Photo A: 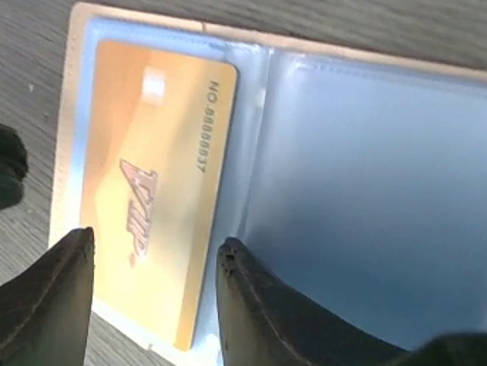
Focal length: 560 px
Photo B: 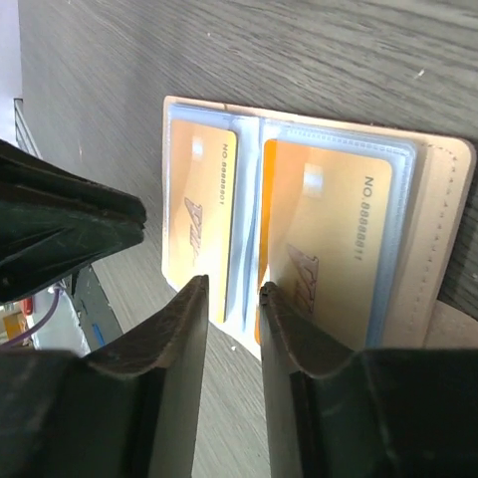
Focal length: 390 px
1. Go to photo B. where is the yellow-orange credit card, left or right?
right
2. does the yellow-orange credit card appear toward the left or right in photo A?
left
